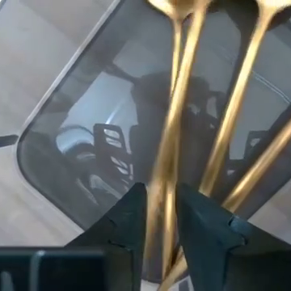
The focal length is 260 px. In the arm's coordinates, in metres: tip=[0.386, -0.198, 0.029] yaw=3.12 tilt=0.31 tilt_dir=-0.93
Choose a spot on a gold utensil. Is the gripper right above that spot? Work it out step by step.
Gold utensil: at (167, 153)
Where the gripper would land: (169, 179)
Error right in the picture ~ -0.001 m
Error up in the picture ~ 0.013 m
Picture right, in the arm's axes = (cos(yaw), sin(yaw)) = (cos(3.12), sin(3.12)) = (-1.000, 0.022)
Picture up, in the arm's axes = (-sin(yaw), cos(yaw)) = (-0.022, -1.000)
Move = error right * picture right + error up * picture up = -0.001 * (-1.000, 0.022) + 0.013 * (-0.022, -1.000) = (0.001, -0.013) m
Target = tip + move = (0.386, -0.198) + (0.001, -0.013) = (0.387, -0.211) m
Distance to move = sqrt(0.001**2 + (-0.013)**2) = 0.013 m
Lined up (within 0.02 m)? 0.013 < 0.02, so yes
